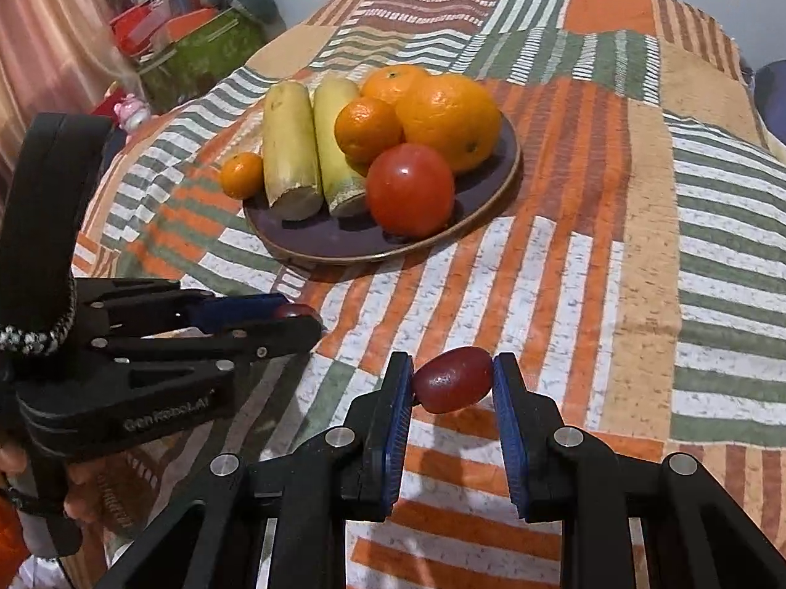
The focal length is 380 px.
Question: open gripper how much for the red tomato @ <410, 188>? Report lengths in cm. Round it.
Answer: Around 5cm.

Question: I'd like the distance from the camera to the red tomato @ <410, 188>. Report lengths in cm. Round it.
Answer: Around 18cm.

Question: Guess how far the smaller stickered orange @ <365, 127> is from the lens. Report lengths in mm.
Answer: Around 186mm.

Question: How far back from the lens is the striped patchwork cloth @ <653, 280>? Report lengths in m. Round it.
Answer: Around 0.18m.

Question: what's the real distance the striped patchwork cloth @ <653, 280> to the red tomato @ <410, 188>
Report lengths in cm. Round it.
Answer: Around 13cm.

